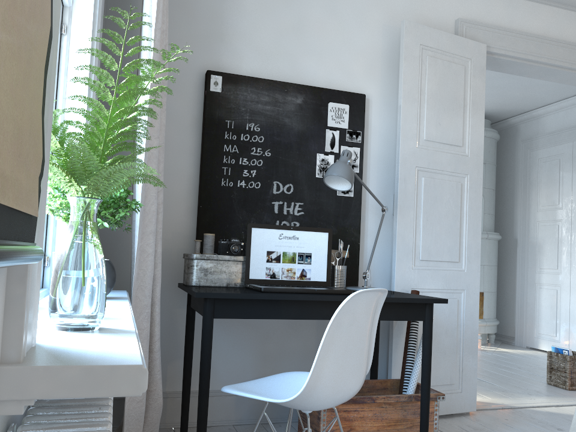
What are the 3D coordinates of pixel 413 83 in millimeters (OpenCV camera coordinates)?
(742, -784, 3169)

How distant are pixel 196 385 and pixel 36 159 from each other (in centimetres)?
243

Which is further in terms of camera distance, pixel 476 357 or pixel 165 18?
pixel 476 357

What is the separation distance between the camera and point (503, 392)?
3.90m

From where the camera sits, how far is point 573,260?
223 inches

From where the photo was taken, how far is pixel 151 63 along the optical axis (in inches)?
39.2

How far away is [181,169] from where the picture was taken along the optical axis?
9.47ft

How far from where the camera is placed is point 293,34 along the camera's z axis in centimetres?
313

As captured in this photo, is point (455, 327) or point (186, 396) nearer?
point (186, 396)

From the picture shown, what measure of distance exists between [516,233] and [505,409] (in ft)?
11.9

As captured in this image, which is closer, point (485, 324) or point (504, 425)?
point (504, 425)

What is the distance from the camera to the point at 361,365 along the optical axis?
1.81 m

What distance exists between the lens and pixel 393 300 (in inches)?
92.9

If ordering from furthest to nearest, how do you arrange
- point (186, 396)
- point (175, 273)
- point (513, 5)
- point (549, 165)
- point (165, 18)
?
point (549, 165) → point (513, 5) → point (175, 273) → point (186, 396) → point (165, 18)

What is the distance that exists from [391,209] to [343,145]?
51 centimetres

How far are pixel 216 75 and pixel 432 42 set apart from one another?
1.33 metres

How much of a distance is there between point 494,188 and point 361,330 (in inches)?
209

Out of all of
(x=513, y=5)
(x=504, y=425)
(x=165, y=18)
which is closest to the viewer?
(x=165, y=18)

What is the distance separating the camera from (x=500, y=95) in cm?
587

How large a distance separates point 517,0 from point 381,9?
1052mm

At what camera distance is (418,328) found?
3.10 metres

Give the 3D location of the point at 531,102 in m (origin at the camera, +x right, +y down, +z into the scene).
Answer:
(2.77, -1.29, 6.07)

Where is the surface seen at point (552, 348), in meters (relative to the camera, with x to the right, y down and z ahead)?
(2.14, 1.08, 4.28)
